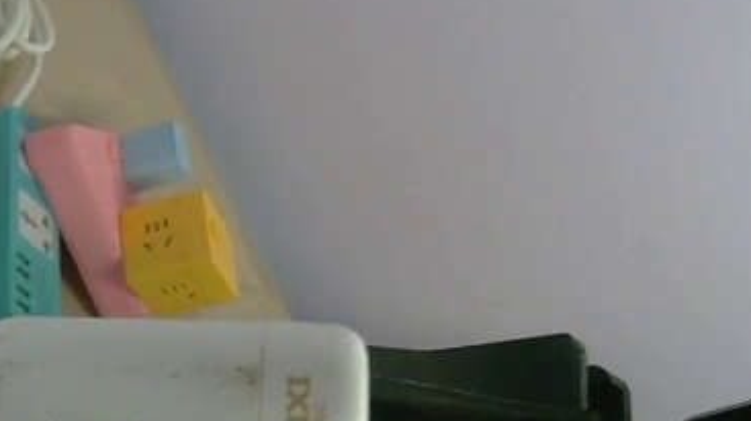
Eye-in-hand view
Question: From the viewpoint of someone looking out from the camera, is the yellow cube @ (x=177, y=246) on their right or left?
Answer: left

Question: Rotating the picture 90 degrees counterclockwise, which would sit farther left, the pink block @ (x=72, y=160) or the yellow cube @ (x=177, y=246)?
Answer: the pink block

Question: Hooking the yellow cube @ (x=177, y=246) and towing it leftward across the picture would take it which way, toward the centre or away from the centre?
Answer: away from the centre

